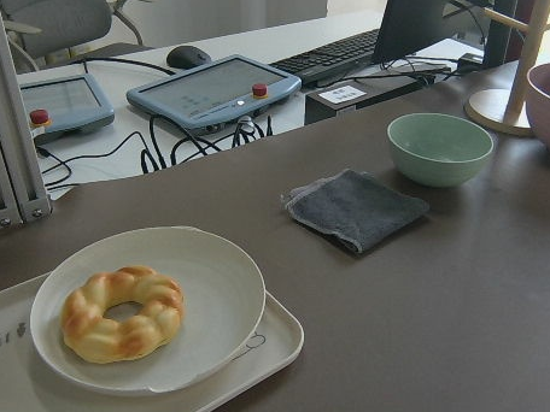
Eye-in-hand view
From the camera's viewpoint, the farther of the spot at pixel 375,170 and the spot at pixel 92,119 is the spot at pixel 92,119.
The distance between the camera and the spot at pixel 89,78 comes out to 1.142 m.
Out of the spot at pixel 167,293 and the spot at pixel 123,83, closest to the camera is the spot at pixel 167,293.
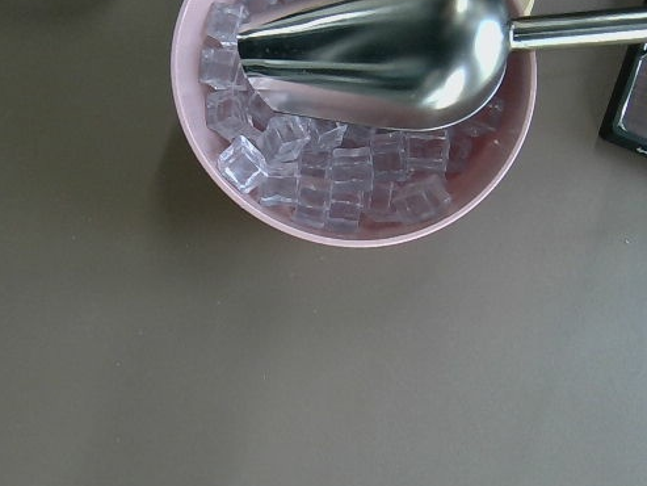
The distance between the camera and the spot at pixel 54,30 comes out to 0.419 m.
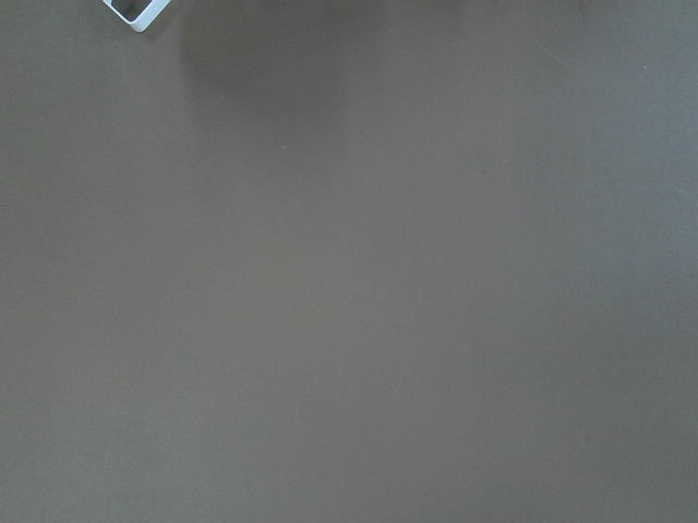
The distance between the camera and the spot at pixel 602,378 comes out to 0.366 m.
